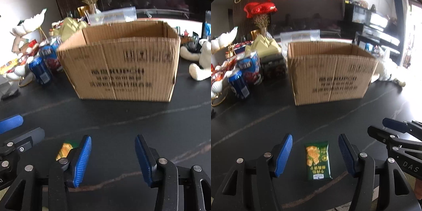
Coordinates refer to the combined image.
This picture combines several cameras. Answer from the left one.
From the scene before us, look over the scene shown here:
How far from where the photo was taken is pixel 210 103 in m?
0.220

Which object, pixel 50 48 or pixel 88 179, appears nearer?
pixel 88 179

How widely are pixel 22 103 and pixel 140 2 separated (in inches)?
65.50

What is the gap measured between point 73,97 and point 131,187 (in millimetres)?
278

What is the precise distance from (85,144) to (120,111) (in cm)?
18.3

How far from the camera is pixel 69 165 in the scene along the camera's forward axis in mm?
74

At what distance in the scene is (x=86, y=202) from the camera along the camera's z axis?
0.530ft

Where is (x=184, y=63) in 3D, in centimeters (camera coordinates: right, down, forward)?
(27.2, -14.7, 34.0)

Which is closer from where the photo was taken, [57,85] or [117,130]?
[117,130]

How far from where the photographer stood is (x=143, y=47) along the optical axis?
170mm

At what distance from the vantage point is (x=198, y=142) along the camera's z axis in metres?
0.178

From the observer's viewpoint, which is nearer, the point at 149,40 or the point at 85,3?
the point at 149,40

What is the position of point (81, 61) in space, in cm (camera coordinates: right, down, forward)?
(-4.8, -8.6, 22.3)

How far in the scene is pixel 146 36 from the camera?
27.6 cm

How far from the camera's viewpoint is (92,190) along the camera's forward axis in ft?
0.575

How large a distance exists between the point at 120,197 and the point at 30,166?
0.536ft

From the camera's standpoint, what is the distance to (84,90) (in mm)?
296
